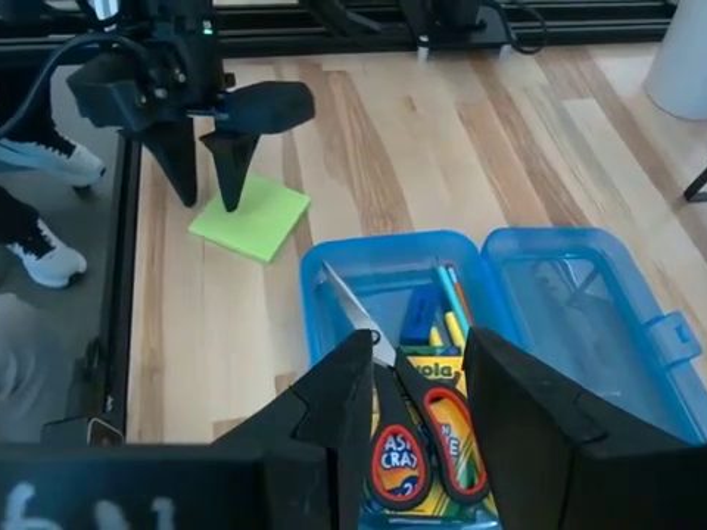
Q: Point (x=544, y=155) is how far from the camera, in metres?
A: 0.49 metres
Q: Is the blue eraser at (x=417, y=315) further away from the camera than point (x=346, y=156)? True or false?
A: false
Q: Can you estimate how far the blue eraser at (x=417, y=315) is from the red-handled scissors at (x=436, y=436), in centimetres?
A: 11 centimetres
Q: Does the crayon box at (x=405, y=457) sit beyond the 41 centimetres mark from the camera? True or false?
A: false
